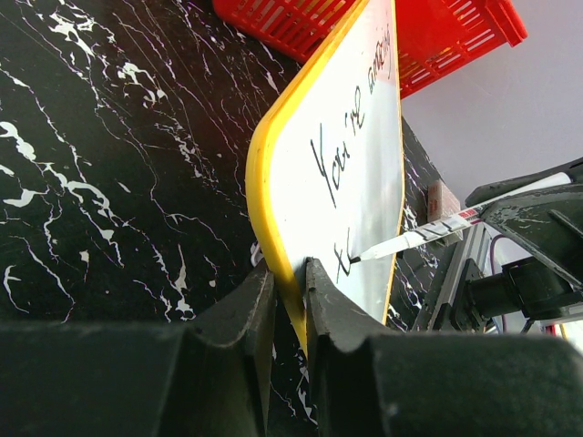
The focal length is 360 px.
Question: Is the spot at pixel (83, 367) farther from the camera than the spot at pixel (148, 35), or is it the other way around?
Answer: spot at pixel (148, 35)

Question: Could you work out the distance between the spot at pixel (77, 385) and the spot at pixel (148, 35)? I need it in meters. Leave out the unit.
Answer: 0.377

Question: Distance between the spot at pixel (83, 367) and the spot at pixel (237, 25) please
I need it in meters. Leave out the unit.
Answer: 0.478

Question: Could you tell me how far apart the spot at pixel (485, 291) and the spot at pixel (101, 228) really are? I need it in meters. Leave out the unit.
Answer: 0.545

